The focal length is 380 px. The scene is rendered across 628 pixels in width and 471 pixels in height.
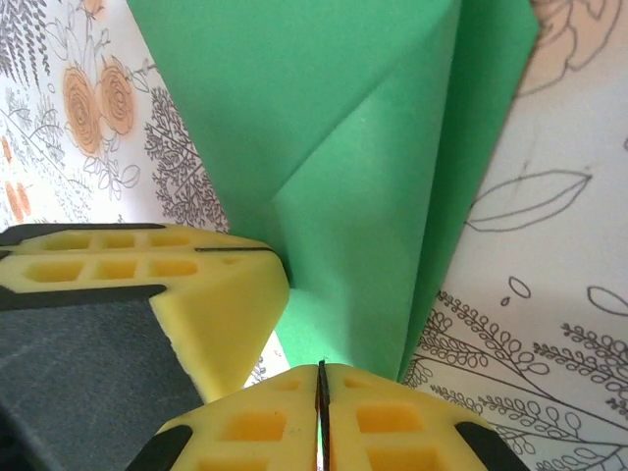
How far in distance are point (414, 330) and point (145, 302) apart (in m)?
0.057

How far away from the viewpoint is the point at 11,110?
0.847 feet

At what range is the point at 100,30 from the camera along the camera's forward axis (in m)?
0.146

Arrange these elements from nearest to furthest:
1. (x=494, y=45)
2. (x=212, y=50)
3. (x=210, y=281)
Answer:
(x=494, y=45) → (x=210, y=281) → (x=212, y=50)

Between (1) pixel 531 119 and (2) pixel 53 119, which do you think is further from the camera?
(2) pixel 53 119

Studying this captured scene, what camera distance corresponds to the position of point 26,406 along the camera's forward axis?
0.068 metres

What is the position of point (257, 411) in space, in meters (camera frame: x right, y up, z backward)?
(-0.011, -0.032, -0.069)

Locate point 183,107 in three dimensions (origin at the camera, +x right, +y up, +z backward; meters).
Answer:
(-0.042, 0.040, -0.120)

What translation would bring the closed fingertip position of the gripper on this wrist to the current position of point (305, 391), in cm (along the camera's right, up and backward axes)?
(-0.3, 0.5, 1.9)

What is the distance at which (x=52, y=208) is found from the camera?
0.256 m

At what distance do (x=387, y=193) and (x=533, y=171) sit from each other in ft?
0.089

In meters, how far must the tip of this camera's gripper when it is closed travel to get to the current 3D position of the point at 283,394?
0.022

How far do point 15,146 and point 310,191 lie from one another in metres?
0.289

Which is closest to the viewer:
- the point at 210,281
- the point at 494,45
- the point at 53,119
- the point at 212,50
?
the point at 494,45

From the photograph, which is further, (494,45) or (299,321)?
(299,321)

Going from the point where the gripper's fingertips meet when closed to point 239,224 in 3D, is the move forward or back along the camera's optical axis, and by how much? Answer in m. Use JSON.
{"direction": "forward", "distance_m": 0.026}

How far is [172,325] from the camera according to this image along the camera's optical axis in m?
0.075

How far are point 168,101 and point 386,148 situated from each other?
8.6 cm

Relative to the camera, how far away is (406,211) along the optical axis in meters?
0.078

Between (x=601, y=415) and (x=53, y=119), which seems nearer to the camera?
(x=601, y=415)

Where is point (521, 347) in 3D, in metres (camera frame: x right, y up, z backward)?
(0.039, -0.021, -0.072)

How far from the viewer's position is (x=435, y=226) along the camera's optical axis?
0.077m

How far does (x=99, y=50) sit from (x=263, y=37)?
0.098 m

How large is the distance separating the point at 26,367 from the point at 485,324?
8.5cm

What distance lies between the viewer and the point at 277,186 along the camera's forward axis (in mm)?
103

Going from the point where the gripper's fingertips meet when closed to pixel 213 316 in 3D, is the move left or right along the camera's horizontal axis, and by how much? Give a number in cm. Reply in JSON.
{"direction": "left", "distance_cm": 2.3}

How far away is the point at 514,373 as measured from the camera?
7.4 centimetres
